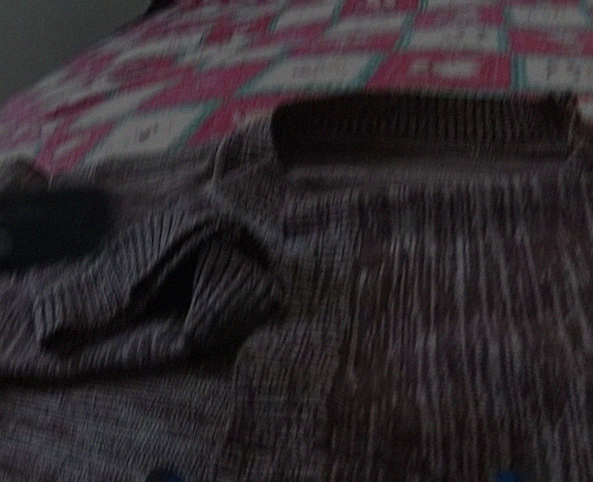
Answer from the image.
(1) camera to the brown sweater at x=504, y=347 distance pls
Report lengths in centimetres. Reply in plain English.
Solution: It's about 13.0 centimeters away.
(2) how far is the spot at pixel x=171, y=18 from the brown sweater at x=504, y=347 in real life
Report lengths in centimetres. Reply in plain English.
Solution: Around 93.9 centimeters, point to point.
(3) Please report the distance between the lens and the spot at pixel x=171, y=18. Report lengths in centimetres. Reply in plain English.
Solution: It's about 90.3 centimeters away.
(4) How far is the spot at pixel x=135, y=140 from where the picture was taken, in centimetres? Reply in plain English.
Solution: The camera is 34.3 centimeters from the spot at pixel x=135, y=140.
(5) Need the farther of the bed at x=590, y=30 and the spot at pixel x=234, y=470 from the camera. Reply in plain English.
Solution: I'd go with the bed at x=590, y=30.
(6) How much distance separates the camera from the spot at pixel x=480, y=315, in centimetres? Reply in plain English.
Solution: About 14.6 centimeters from the camera.
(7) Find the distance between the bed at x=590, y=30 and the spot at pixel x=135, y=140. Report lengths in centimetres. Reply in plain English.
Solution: They're about 39.1 centimeters apart.
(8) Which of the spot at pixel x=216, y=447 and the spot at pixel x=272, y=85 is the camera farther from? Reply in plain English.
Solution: The spot at pixel x=272, y=85 is further.
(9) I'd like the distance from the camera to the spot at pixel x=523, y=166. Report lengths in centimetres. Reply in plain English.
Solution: Around 21.6 centimeters.
